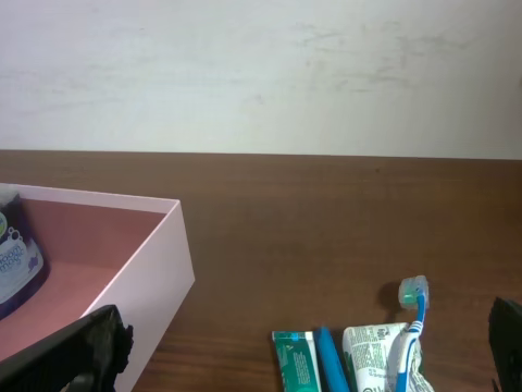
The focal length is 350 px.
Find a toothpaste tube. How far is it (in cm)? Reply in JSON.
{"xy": [294, 343], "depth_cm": 27.6}
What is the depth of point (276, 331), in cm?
28.8
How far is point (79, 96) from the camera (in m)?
0.597
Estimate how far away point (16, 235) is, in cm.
30.7
